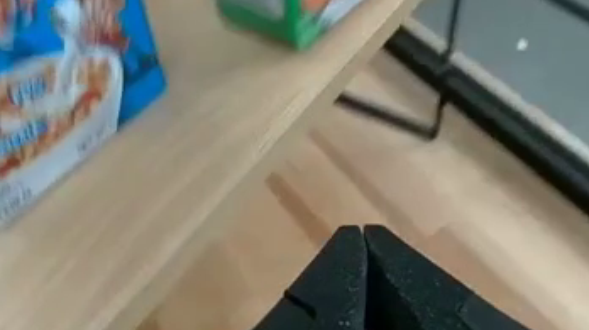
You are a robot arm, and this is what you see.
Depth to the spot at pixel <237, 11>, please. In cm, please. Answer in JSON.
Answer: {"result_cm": 20.9}
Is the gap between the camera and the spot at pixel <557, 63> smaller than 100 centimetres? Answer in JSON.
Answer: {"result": false}
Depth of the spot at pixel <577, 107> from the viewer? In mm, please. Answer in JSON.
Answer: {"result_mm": 1490}
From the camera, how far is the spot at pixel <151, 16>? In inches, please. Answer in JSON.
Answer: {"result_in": 9.1}
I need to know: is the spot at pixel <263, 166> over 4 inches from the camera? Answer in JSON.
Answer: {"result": true}
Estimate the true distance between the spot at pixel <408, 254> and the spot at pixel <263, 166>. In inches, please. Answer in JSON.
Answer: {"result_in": 3.8}
